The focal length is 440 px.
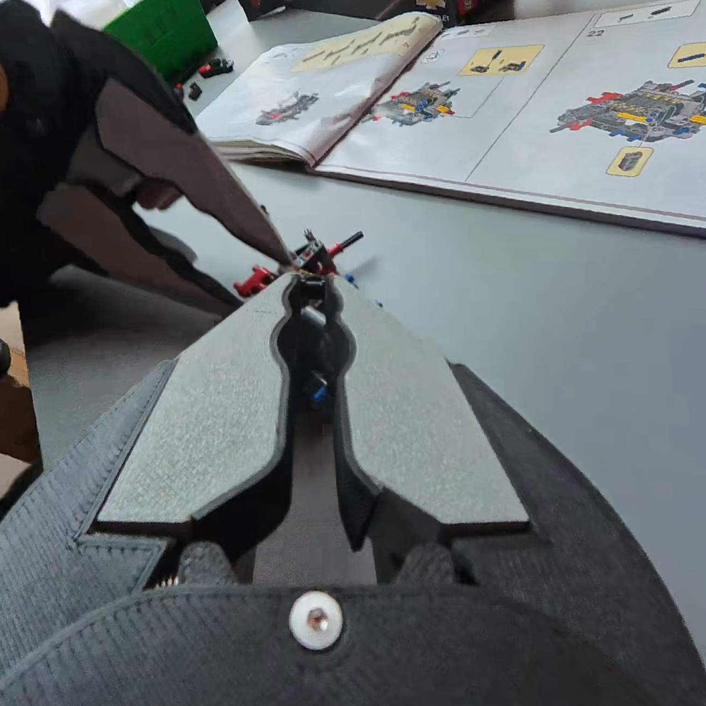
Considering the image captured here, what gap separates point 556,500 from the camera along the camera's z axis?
7.3 cm

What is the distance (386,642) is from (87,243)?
0.622ft

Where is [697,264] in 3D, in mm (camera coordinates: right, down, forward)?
(145, -40, 198)

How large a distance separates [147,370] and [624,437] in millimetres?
263

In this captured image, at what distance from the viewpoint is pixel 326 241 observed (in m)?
0.290

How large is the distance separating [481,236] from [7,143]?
0.757ft

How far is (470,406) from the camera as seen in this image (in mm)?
88

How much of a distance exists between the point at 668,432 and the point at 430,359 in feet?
0.396

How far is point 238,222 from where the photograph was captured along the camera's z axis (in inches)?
6.71

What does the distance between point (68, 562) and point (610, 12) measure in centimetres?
42.5

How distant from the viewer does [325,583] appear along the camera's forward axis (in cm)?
18.1

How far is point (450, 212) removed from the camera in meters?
0.264

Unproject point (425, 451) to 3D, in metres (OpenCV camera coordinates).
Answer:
(0.012, 0.016, 0.078)

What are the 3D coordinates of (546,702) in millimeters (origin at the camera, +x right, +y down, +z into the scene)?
(19, 35, 49)

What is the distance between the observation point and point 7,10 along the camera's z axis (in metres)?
0.148

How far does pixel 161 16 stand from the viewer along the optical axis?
0.557m

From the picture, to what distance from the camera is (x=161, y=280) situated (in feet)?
0.584
